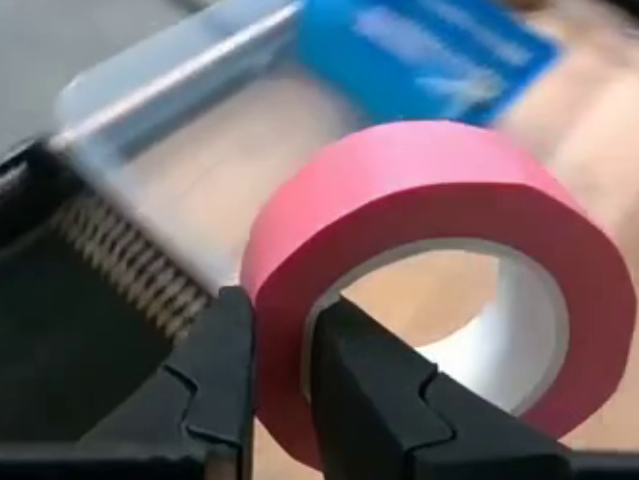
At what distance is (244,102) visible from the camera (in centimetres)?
42.2

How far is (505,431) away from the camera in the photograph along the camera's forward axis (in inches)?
2.58

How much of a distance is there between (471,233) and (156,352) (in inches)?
9.54

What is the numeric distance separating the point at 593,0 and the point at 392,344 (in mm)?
630

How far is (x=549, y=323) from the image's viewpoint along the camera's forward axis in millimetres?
109

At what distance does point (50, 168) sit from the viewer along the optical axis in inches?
11.99

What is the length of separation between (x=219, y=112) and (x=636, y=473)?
0.396m

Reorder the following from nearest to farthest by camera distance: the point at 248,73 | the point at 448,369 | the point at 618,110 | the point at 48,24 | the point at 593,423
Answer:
1. the point at 448,369
2. the point at 593,423
3. the point at 248,73
4. the point at 618,110
5. the point at 48,24

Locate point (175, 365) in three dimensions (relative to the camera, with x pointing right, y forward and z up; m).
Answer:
(-0.018, 0.075, -0.015)

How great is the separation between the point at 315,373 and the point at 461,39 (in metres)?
0.431

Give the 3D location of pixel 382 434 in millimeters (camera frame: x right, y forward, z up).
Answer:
(6, 69, -21)

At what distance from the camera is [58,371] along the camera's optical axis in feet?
0.942

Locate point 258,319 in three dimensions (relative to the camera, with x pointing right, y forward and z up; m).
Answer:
(-0.010, 0.094, -0.012)

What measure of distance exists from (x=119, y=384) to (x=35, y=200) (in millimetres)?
108

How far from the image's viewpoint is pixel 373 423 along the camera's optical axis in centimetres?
7.2

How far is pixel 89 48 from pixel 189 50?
4.880ft

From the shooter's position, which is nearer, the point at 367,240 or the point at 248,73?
the point at 367,240

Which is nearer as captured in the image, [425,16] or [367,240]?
[367,240]

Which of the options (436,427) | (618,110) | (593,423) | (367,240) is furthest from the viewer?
(618,110)

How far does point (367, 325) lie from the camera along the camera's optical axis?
9.2 cm

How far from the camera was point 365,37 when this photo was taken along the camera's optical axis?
39.6 centimetres

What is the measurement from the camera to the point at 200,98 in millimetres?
400

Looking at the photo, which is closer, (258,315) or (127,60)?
(258,315)
